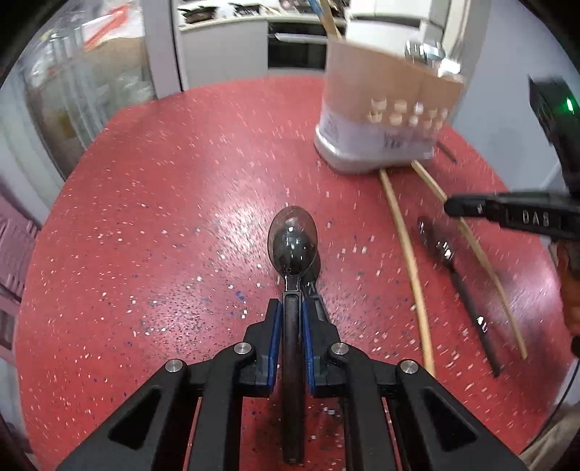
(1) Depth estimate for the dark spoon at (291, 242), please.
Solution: Roughly 13.2 centimetres.
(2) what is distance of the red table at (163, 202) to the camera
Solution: It's 18.5 centimetres away.
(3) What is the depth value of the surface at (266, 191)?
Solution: It's roughly 19.7 centimetres from the lens.
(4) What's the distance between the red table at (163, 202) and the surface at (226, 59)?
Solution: Best guess: 186.8 centimetres.
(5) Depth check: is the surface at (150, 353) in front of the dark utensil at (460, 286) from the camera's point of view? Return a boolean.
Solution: True
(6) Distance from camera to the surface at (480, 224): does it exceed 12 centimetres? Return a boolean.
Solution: True
